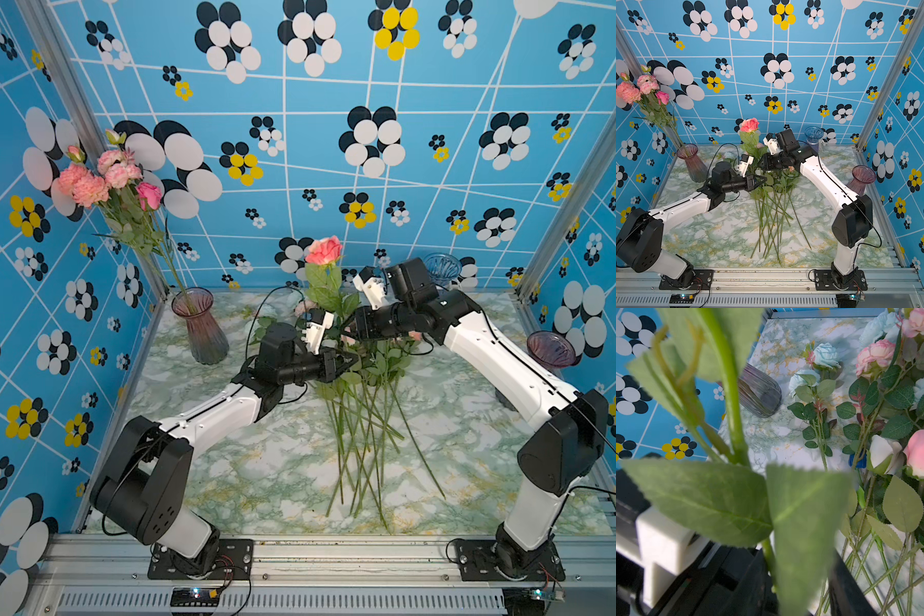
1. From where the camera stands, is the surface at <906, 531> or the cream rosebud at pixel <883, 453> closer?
The surface at <906, 531>.
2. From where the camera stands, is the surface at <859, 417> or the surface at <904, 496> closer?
The surface at <904, 496>.
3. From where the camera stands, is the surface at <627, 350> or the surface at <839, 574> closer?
The surface at <839, 574>.
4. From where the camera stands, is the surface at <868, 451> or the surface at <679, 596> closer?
The surface at <679, 596>.
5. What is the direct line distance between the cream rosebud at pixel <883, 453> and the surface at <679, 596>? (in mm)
274 mm.
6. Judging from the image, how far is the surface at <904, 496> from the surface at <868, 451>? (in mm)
82 mm.
